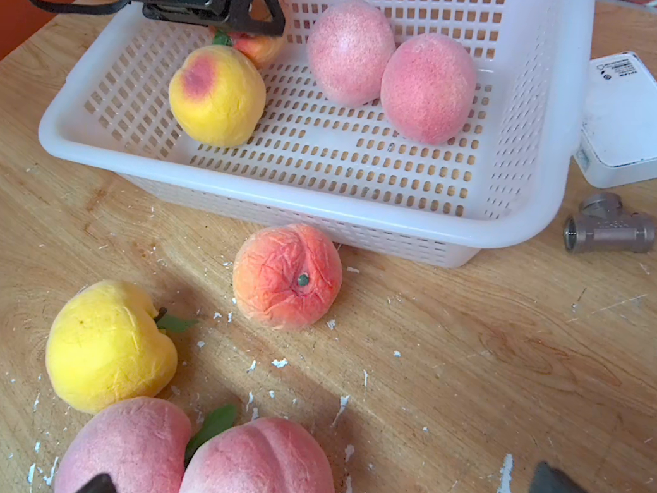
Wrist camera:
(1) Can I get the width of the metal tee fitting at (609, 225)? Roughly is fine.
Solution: 0.04 m wide.
